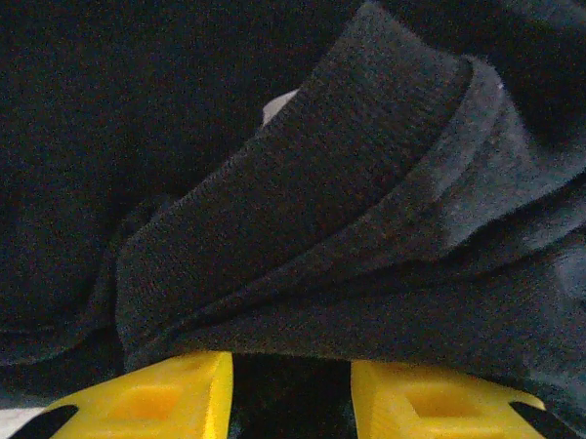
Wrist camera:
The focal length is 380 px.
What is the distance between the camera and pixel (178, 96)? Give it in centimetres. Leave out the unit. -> 10.5
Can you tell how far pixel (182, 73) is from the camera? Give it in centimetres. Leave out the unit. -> 10.7
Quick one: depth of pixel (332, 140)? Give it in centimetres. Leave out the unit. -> 6.5
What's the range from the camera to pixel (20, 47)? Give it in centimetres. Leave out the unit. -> 9.6
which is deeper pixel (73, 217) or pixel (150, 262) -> pixel (73, 217)
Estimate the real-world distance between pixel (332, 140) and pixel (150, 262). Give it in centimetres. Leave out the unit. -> 4.3
